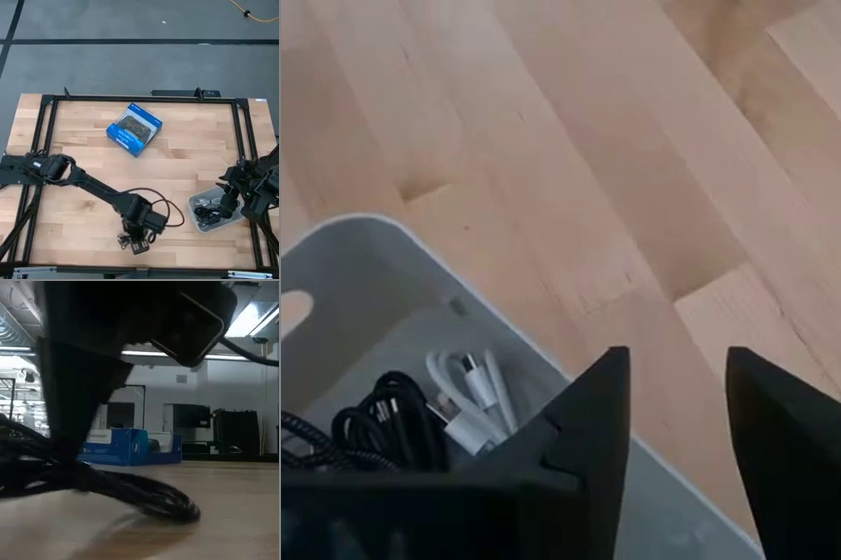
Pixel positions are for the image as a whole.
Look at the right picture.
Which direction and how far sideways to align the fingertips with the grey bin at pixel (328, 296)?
That's 12.9 centimeters to the left.
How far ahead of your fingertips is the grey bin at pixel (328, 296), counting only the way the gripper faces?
I'd say 8.4 centimeters.
